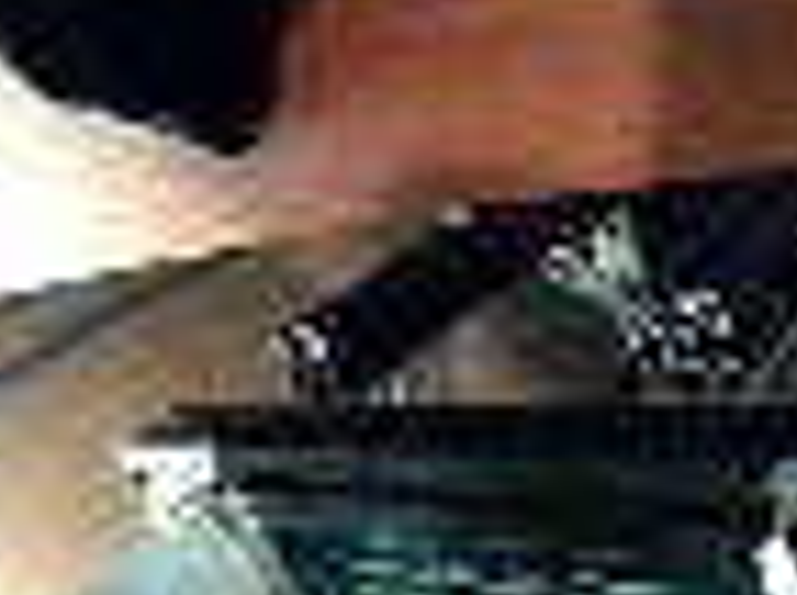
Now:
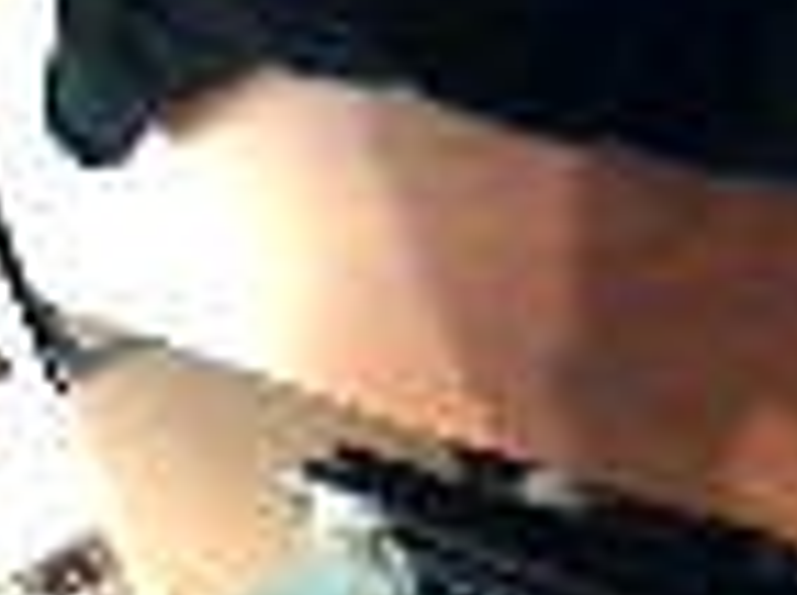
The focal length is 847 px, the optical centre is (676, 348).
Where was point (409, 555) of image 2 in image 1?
[256, 505]
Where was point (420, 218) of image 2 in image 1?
out of view
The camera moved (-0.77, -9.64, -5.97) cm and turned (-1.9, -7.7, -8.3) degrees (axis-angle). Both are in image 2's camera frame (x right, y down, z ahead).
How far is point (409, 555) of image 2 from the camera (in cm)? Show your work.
Match in image 1: (256, 505)
Lens distortion: too large to triangulate
Depth: about 54.7 cm
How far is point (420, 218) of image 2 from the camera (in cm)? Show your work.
Match in image 1: out of view, so can't triangulate
Depth: about 29.1 cm
